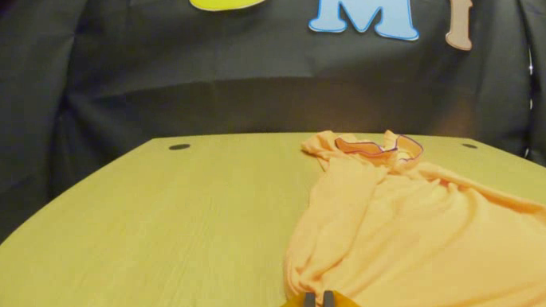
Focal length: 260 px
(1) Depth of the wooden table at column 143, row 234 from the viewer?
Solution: About 26.9cm.
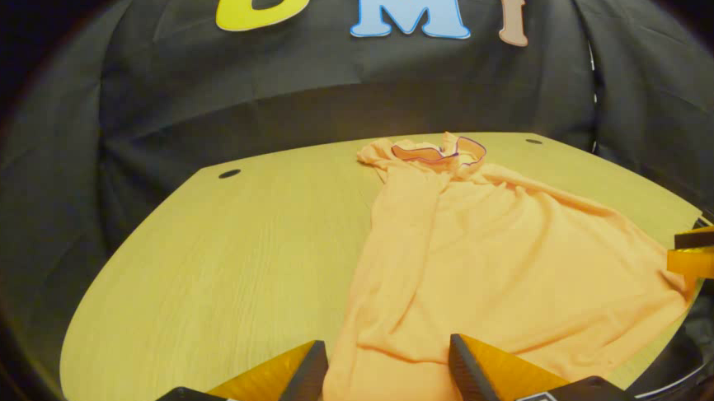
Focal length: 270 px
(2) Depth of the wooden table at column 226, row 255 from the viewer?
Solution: About 29.7cm.
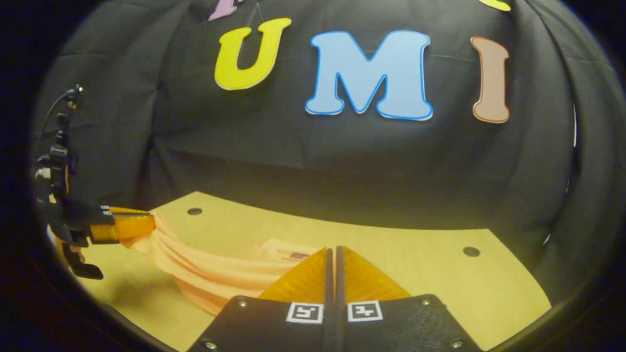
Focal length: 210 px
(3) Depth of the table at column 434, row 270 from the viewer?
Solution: About 34.4cm.
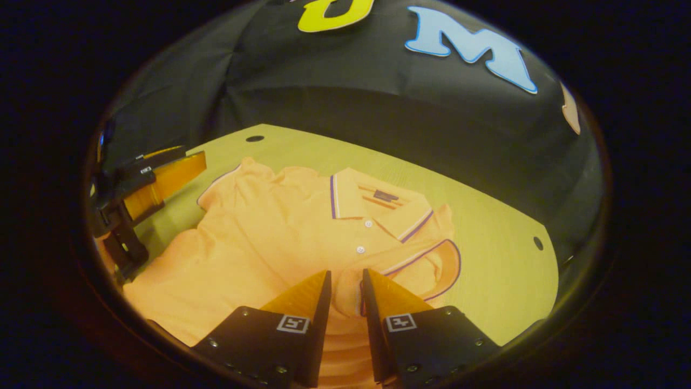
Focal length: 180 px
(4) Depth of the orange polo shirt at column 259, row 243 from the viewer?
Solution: About 16.0cm.
